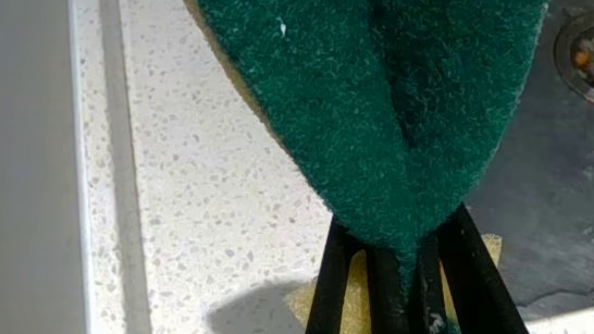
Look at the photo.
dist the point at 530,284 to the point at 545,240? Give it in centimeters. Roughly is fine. 5 centimeters
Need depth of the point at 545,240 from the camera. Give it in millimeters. 583 millimeters
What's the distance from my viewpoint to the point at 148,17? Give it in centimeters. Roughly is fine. 41 centimeters
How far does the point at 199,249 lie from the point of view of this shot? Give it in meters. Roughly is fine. 0.34 meters
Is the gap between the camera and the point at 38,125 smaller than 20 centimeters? no
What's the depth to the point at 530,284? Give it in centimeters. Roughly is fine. 56 centimeters
